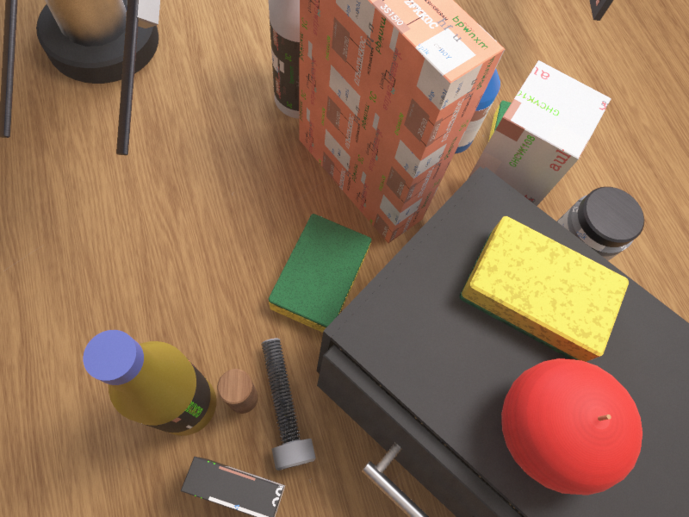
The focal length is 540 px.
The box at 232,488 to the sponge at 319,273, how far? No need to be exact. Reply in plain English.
Best guess: 22 centimetres.
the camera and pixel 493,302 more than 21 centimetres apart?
yes
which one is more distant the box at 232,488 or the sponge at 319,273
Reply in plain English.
Looks like the sponge.
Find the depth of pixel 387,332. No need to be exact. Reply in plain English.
It's roughly 40 centimetres from the lens.
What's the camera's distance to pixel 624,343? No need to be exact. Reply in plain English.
42 centimetres or so.
